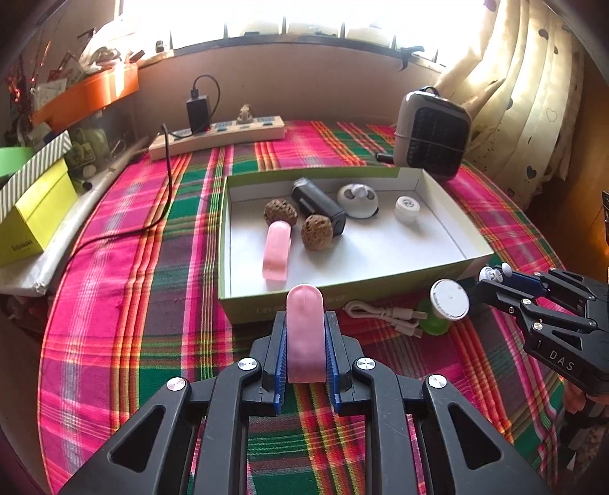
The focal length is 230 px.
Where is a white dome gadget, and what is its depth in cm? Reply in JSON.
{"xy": [358, 200], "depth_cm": 22.8}
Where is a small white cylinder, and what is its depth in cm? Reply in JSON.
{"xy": [406, 209], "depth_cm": 22.5}
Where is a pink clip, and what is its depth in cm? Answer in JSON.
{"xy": [305, 335], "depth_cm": 10.2}
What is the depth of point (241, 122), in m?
0.367
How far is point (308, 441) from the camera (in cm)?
10.9
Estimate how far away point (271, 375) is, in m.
0.073
